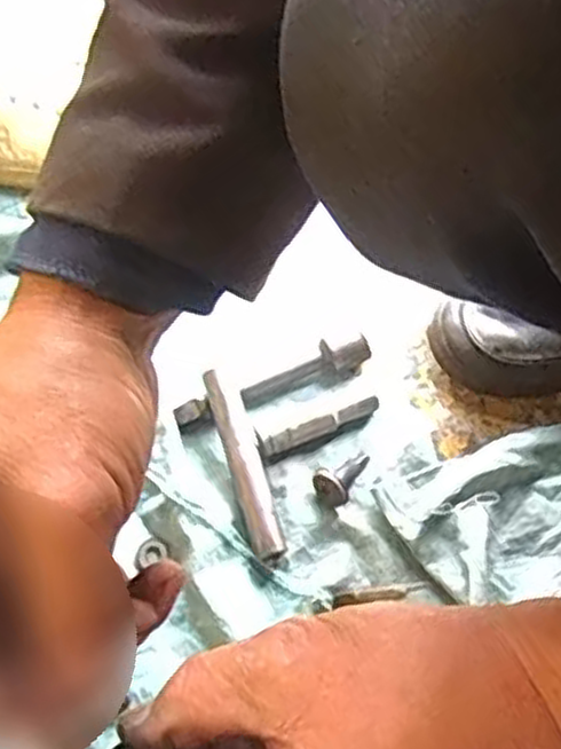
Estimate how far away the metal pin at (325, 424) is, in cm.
51.4
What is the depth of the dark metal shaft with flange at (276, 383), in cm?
51.9
